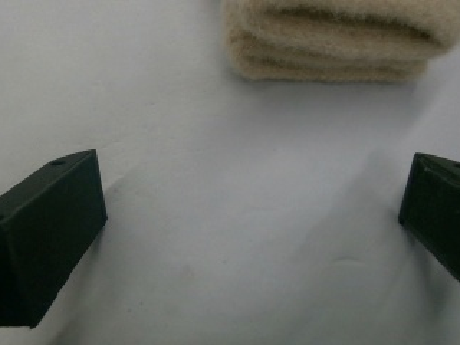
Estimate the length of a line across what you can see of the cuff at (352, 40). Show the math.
Real size: about 7.4 cm
Endpoints: (226, 40), (457, 40)
Apparent size = 457 - 226 = 231 px
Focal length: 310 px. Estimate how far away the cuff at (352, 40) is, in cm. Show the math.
Distance from the camera = focal length * real size / apparent size = 310 * 7.4 / 231 = 9.9 cm
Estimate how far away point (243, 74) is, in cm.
11.4
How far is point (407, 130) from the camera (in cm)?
11.3
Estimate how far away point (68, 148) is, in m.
0.11
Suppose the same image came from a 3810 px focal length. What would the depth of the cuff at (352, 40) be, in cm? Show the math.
Distance from the camera = focal length * real size / apparent size = 3810 * 7.4 / 231 = 122.1 cm
